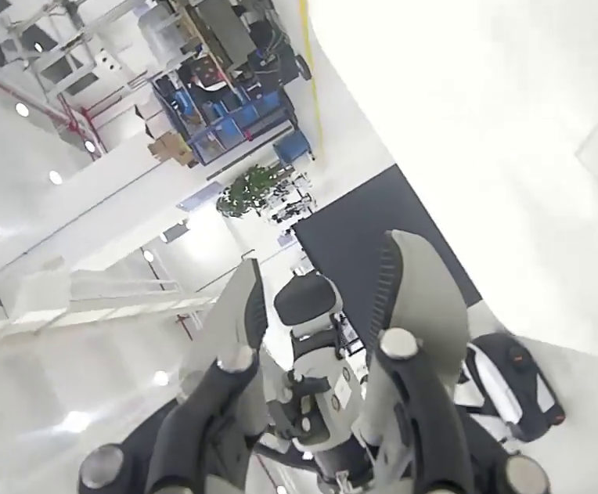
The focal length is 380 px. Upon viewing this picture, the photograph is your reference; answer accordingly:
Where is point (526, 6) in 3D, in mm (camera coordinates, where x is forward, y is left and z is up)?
(228, -143, 149)

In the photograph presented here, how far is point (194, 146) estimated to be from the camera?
481.2cm

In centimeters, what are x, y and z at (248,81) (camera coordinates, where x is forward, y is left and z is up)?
(404.4, 46.2, 175.1)

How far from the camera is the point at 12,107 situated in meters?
5.84

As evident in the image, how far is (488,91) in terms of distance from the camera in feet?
1.00

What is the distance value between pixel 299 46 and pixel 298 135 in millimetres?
1966

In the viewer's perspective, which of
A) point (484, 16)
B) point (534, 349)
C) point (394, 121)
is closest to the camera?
point (484, 16)

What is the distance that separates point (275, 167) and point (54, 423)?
4.49m

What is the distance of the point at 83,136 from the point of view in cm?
670.9

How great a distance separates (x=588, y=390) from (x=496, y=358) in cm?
52.4

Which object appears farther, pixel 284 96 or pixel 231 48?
pixel 284 96

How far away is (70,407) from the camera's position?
4343mm

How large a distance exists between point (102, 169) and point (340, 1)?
5.38m

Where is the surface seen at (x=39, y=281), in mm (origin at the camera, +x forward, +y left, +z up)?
(4327, 2981, -407)

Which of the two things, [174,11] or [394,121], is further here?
[174,11]

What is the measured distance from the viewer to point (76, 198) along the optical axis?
200.75 inches

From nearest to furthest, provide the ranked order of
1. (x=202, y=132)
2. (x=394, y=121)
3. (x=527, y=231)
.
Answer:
(x=527, y=231), (x=394, y=121), (x=202, y=132)

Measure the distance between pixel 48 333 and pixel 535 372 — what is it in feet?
17.20

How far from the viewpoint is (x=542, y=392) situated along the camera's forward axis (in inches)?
90.03

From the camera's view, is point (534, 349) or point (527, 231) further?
point (534, 349)

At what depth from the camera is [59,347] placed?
4.68m

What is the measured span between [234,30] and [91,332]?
14.186 feet

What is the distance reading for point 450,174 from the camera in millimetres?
449
